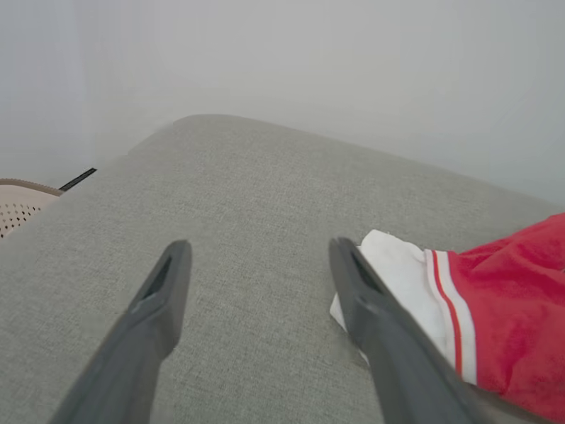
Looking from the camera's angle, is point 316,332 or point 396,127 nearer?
point 316,332

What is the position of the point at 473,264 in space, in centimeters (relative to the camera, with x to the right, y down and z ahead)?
(14.6, 4.0, 27.5)

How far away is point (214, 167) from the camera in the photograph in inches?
15.10

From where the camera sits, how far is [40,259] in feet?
0.847

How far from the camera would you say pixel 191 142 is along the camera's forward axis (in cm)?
43.2

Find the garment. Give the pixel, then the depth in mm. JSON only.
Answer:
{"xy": [554, 319], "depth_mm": 199}

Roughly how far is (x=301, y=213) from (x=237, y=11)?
0.443 metres

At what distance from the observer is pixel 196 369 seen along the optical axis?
0.698ft

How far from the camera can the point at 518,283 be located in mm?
238

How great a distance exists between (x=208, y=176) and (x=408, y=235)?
0.680 feet

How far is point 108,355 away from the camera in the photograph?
6.4 cm

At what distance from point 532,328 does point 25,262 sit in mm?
343

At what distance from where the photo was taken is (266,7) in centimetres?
57.1

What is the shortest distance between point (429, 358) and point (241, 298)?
7.71 inches

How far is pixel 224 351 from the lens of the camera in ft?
0.731

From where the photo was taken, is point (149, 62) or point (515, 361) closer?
point (515, 361)

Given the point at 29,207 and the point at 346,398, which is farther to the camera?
the point at 29,207

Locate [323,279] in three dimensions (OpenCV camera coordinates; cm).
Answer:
(3.1, 5.1, 27.1)
